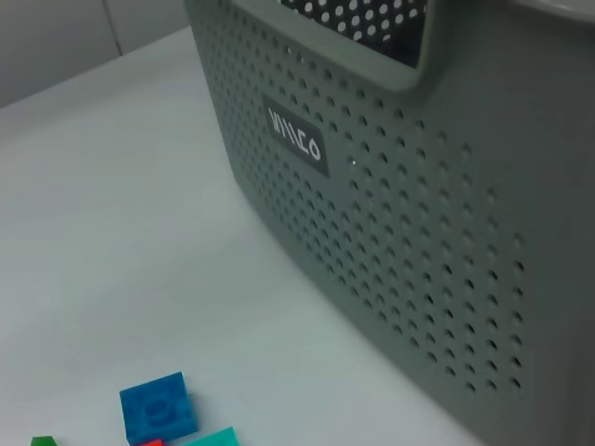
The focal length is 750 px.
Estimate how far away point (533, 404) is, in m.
0.25
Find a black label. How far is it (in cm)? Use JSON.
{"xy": [299, 136], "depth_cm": 31.3}
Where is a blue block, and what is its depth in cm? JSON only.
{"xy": [159, 411], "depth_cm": 35.0}
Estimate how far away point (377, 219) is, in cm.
28.2
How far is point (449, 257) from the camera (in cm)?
25.0
